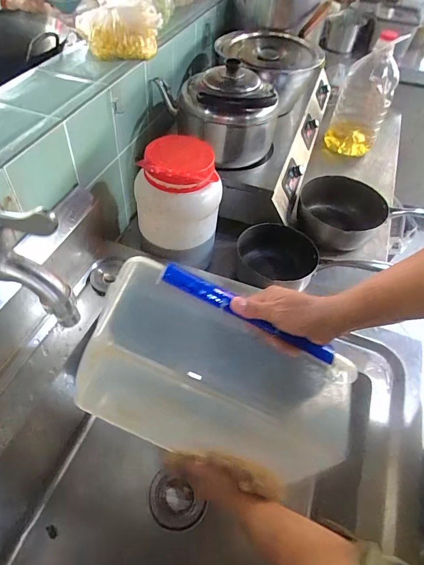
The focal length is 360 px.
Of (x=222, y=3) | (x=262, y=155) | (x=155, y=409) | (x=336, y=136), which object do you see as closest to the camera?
(x=155, y=409)

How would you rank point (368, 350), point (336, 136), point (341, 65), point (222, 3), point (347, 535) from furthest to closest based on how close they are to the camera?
1. point (341, 65)
2. point (336, 136)
3. point (222, 3)
4. point (368, 350)
5. point (347, 535)

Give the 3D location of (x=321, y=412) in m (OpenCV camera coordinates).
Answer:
(0.159, 0.190, 0.533)

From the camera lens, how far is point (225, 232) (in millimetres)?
914

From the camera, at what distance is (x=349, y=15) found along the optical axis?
1.454 m

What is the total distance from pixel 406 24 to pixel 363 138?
567 millimetres

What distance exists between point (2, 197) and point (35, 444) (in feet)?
1.459

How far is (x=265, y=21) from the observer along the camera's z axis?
40.97 inches

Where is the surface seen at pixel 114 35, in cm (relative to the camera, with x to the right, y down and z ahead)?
(-19.4, -48.9, 70.3)

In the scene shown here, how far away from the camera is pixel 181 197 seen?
0.662m

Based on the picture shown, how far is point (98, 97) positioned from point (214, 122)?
9.33 inches

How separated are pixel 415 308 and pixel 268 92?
0.560 m

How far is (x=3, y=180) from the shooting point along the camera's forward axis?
0.509 meters

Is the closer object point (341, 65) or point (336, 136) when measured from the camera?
point (336, 136)

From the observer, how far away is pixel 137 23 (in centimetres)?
72.5

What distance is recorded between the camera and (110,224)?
868mm

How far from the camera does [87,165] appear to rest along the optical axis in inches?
28.62

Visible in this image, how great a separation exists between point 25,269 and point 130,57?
690mm

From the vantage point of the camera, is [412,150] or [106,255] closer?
[106,255]

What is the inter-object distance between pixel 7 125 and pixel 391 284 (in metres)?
0.623

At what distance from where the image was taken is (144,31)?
0.730 meters

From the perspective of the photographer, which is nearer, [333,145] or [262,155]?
[262,155]

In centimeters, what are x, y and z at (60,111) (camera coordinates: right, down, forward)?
(-25.5, -28.7, 59.2)
